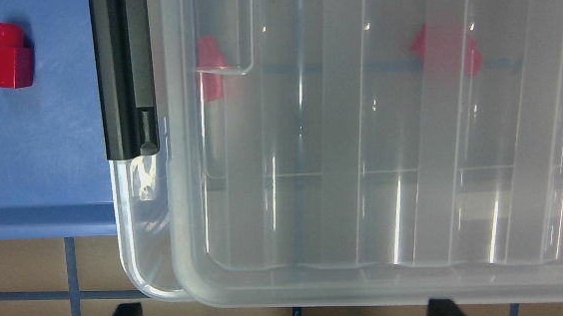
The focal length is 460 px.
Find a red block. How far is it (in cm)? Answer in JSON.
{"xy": [7, 60], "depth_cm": 41.3}
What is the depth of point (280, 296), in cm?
29.6
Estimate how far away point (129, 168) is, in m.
0.29
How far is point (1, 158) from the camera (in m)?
0.46
